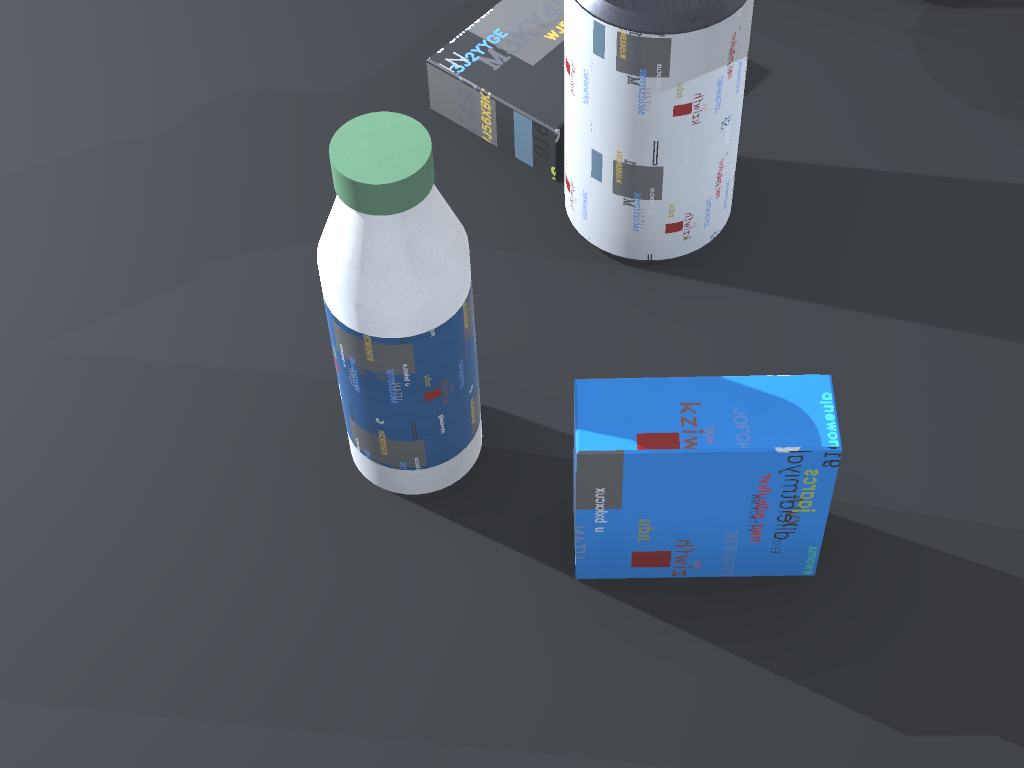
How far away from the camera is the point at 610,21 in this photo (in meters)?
0.565

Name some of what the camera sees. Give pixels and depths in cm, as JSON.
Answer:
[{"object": "bottle", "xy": [399, 309], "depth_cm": 51.4}]

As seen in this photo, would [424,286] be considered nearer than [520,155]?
Yes

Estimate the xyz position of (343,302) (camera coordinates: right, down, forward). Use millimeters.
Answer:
(-52, -25, 519)

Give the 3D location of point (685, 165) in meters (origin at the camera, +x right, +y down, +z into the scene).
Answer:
(0.063, -0.079, 0.612)

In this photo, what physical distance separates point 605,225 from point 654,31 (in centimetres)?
10.0

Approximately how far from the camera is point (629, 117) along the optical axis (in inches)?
23.37

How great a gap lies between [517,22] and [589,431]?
0.817 feet

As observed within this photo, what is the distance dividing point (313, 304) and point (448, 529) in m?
0.116

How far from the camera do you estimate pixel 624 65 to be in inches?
22.67

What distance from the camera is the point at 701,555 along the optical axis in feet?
1.830

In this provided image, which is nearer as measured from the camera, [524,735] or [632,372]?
[524,735]

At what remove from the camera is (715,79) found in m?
0.585

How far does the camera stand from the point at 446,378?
54.9 centimetres

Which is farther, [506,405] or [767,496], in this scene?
[506,405]

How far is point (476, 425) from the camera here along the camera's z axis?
588mm

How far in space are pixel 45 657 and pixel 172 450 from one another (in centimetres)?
8.9

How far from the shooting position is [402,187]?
0.487 meters
